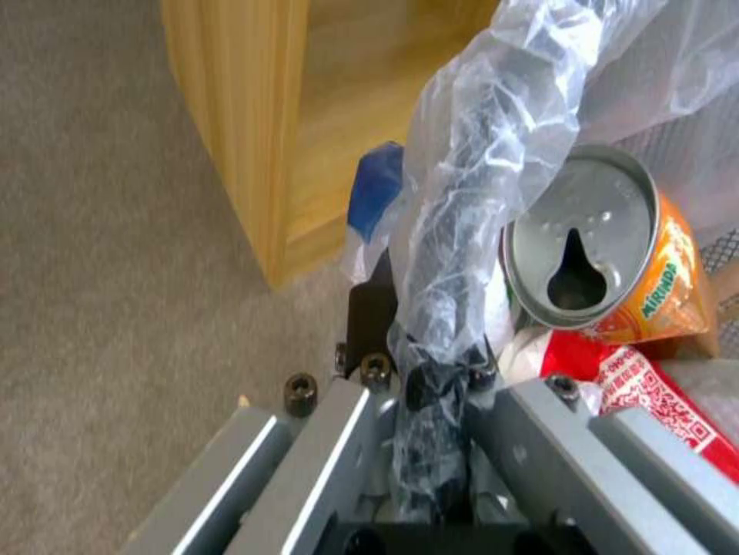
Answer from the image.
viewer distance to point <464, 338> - 105 millimetres.
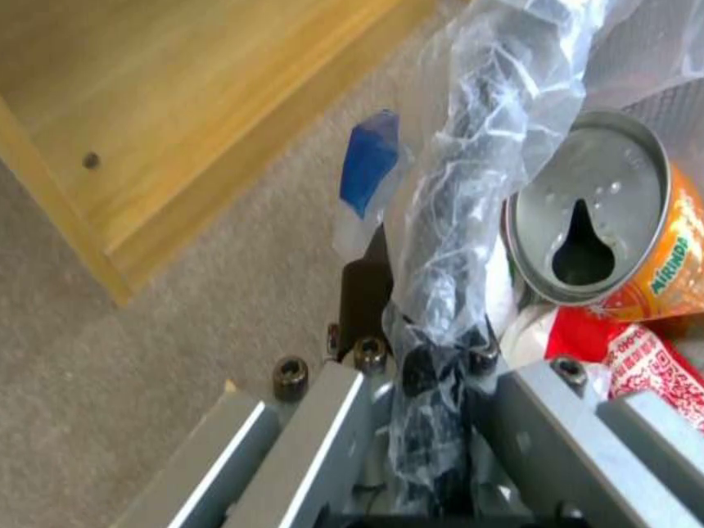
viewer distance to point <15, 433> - 381 millimetres.
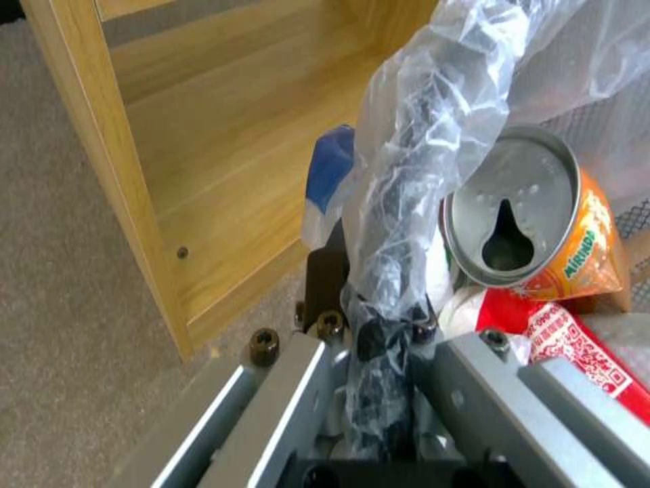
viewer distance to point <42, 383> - 412 millimetres.
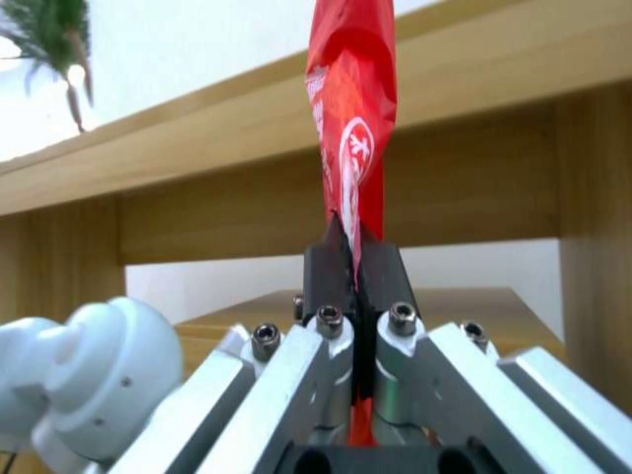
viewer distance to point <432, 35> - 353 millimetres.
